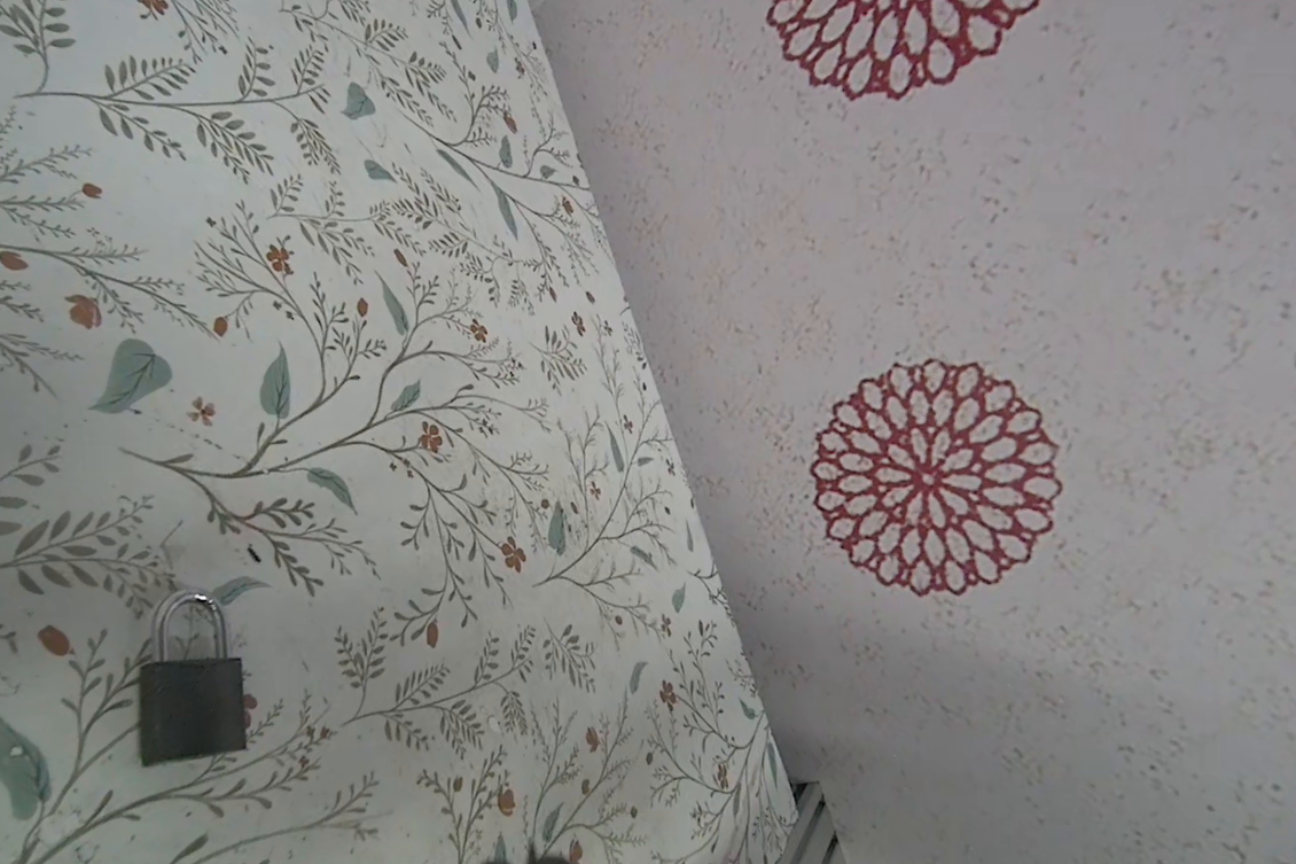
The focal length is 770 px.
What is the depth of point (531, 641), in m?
0.41
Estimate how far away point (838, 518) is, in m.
0.64
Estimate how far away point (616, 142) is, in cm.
70.9
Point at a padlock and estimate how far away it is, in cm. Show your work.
Position in the image: (187, 690)
Opposite edges: (185, 591), (193, 757)
Size in pixels = √((193 - 185)² + (757 - 591)²) = 166 px
Physical size ≈ 5.2 cm
Distance from the camera = focal length × physical size / size in pixels = 770 × 5.2 / 166 = 24.1 cm
